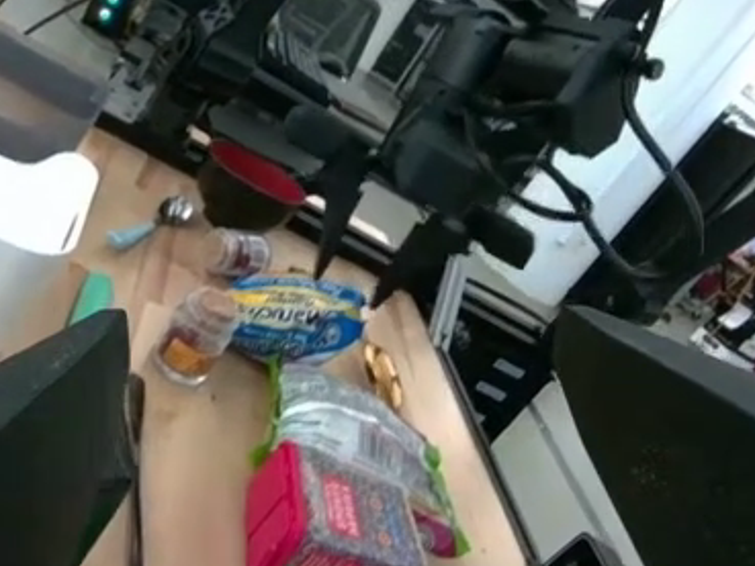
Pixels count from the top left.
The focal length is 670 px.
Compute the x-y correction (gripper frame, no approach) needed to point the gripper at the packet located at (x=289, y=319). 0.3 inches to the left, 7.0 inches down
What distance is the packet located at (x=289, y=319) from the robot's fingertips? Approximately 14.8 inches
